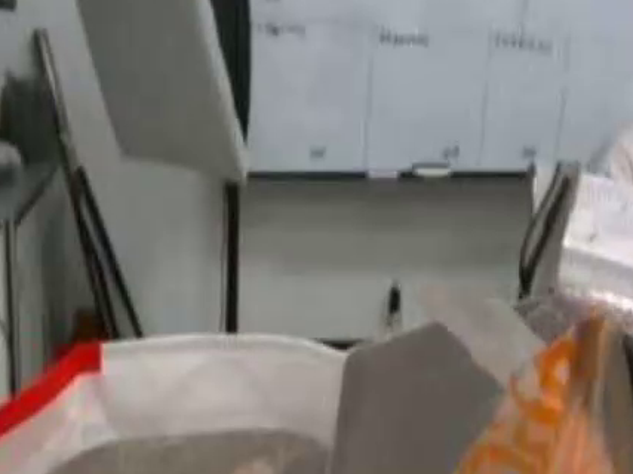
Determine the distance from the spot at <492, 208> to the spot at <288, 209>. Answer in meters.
The distance of the spot at <492, 208> from the spot at <288, 209> is about 0.848 meters.

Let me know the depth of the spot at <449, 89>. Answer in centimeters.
The spot at <449, 89> appears at a camera distance of 283.7 centimeters.

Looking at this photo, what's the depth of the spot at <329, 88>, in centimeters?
The spot at <329, 88> appears at a camera distance of 273.7 centimeters.

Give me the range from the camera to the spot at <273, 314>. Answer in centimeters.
The spot at <273, 314> appears at a camera distance of 294.2 centimeters.

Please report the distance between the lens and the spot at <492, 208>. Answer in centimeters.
The spot at <492, 208> has a depth from the camera of 306.5 centimeters.

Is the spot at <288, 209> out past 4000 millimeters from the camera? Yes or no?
No.

